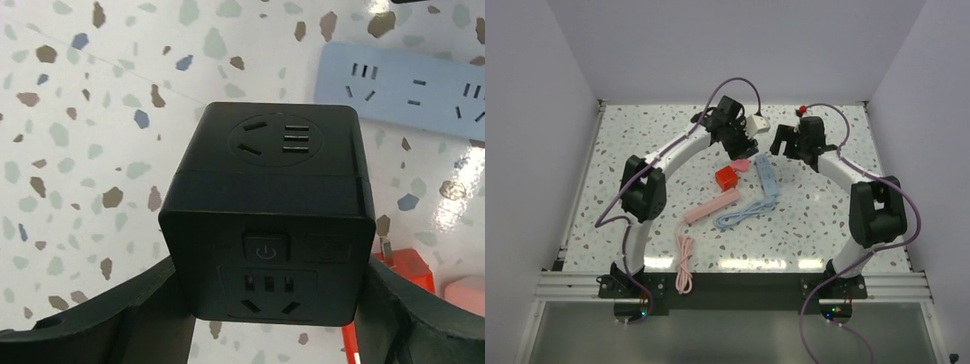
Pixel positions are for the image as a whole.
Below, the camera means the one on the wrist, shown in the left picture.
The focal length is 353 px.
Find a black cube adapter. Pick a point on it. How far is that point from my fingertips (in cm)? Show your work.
Where the fingertips would meet: pixel (274, 248), depth ≈ 14.8 cm
Black cube adapter: pixel (271, 178), depth ≈ 9.9 cm
Ahead = object depth − fingertip depth = 9.9 − 14.8 = -4.9 cm
Right of the fingertips ≈ 0.2 cm
Down from the fingertips ≈ -2.8 cm
Straight-line distance = √(ahead² + right² + down²) = √((-4.9)² + 0.2² + (-2.8)²) = 5.6 cm
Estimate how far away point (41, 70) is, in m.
0.29
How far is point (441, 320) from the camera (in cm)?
6.9
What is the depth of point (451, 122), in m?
0.22
